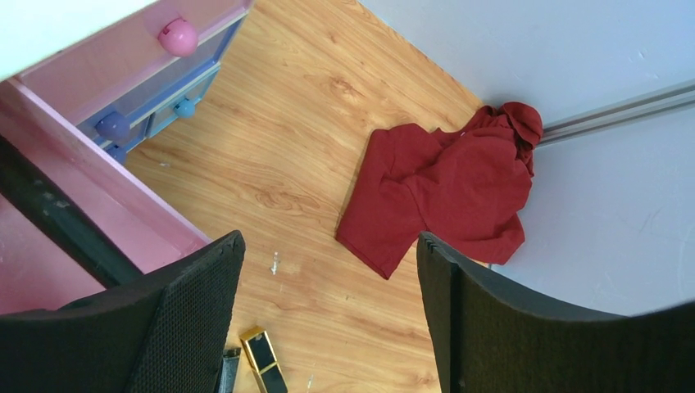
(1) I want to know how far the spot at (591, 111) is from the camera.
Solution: Its depth is about 62.3 cm.
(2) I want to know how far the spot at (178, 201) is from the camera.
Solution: Its depth is about 35.6 cm.
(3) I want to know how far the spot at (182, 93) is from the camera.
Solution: Its depth is about 29.8 cm.
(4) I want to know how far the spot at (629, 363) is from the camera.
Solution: Its depth is about 4.2 cm.
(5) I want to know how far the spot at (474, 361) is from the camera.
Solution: Its depth is about 8.3 cm.
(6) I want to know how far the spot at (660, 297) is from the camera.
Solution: Its depth is about 47.5 cm.
